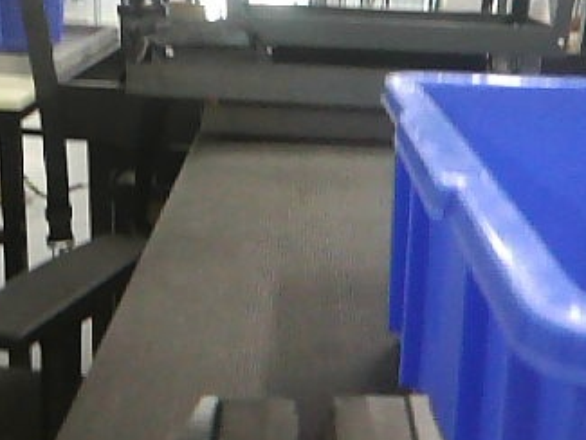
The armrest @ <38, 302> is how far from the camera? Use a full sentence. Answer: From where the picture was taken, the armrest @ <38, 302> is about 89.9 centimetres away.
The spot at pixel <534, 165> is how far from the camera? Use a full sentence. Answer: From where the picture was taken, the spot at pixel <534, 165> is about 53.7 centimetres away.
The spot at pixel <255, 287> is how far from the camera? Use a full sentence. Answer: From where the picture was taken, the spot at pixel <255, 287> is about 67.6 centimetres away.
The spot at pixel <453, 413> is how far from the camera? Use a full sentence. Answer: From where the picture was taken, the spot at pixel <453, 413> is about 34.8 centimetres away.
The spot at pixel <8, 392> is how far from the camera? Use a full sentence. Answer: From where the picture was taken, the spot at pixel <8, 392> is about 115.4 centimetres away.
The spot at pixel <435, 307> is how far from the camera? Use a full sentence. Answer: From where the picture was taken, the spot at pixel <435, 307> is about 41.7 centimetres away.
